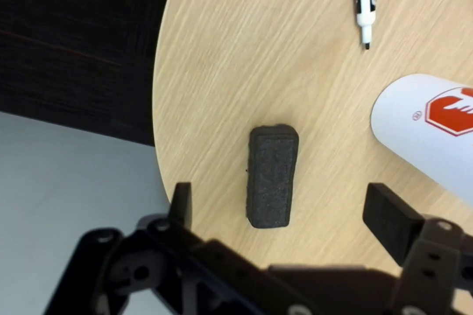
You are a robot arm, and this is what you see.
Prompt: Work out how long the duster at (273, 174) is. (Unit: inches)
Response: 4.9 in

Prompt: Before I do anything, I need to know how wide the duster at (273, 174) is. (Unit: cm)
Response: 5.0 cm

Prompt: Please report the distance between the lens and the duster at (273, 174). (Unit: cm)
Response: 35.5 cm

